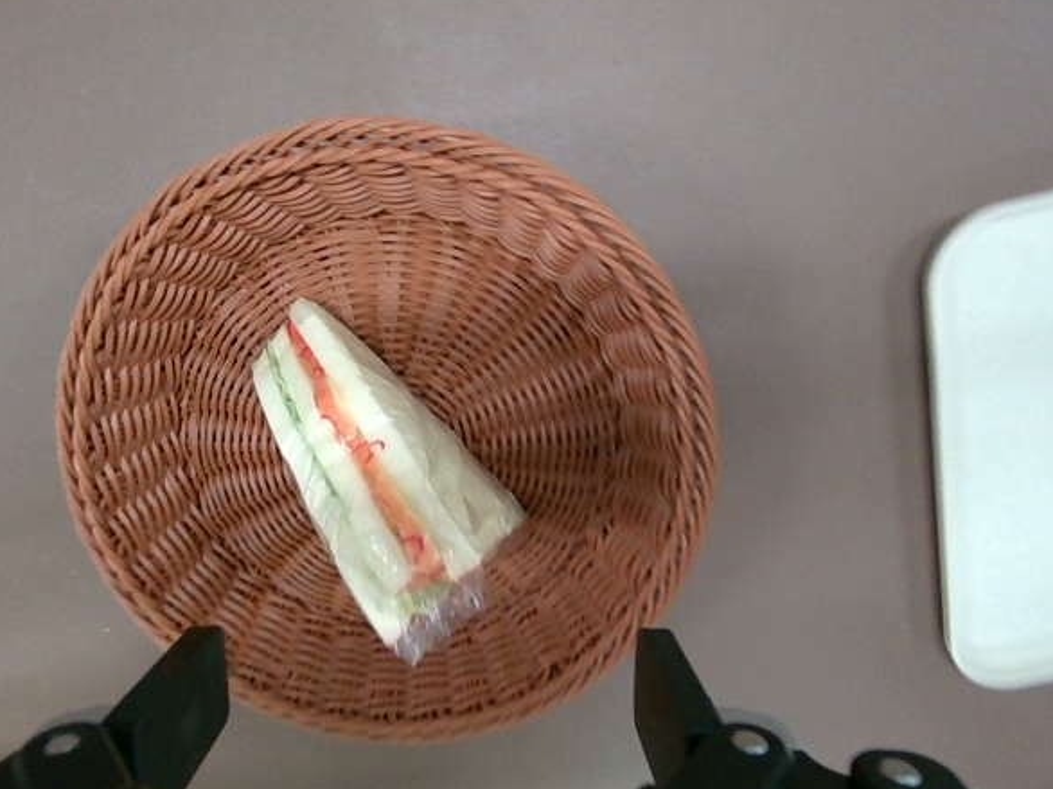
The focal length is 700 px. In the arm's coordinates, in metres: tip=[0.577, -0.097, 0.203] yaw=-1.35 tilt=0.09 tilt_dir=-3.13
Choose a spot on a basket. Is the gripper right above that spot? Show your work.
Basket: at (574, 335)
Spot straight below the gripper: (460, 479)
Gap right in the picture: about 0.051 m
Gap up in the picture: about 0.044 m
Picture right, in the arm's axes = (cos(yaw), sin(yaw)) = (cos(-1.35), sin(-1.35)) = (0.219, -0.976)
Picture up, in the arm's axes = (-sin(yaw), cos(yaw)) = (0.976, 0.219)
Move = gap right * picture right + gap up * picture up = 0.051 * (0.219, -0.976) + 0.044 * (0.976, 0.219) = (0.054, -0.040) m
New position = tip + move = (0.577, -0.097) + (0.054, -0.040) = (0.631, -0.137) m
Distance to move = sqrt(0.054^2 + (-0.040)^2) = 0.067 m
Lined up (within 0.02 m)? 0.067 >= 0.02, so no
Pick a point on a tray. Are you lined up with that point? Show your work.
Tray: at (994, 441)
Spot straight below the gripper: (460, 479)
Gap right in the picture: about 0.272 m
Gap up in the picture: about -0.014 m (measured in the arm's xy plane; from this camera angle, the point appears above the landing spot)
Picture right, in the arm's axes = (cos(yaw), sin(yaw)) = (cos(-1.35), sin(-1.35)) = (0.219, -0.976)
Picture up, in the arm's axes = (-sin(yaw), cos(yaw)) = (0.976, 0.219)
Move = gap right * picture right + gap up * picture up = 0.272 * (0.219, -0.976) + (-0.014) * (0.976, 0.219) = (0.046, -0.269) m
New position = tip + move = (0.577, -0.097) + (0.046, -0.269) = (0.623, -0.366) m
Distance to move = sqrt(0.046^2 + (-0.269)^2) = 0.273 m
Lined up (within 0.02 m)? 0.273 >= 0.02, so no
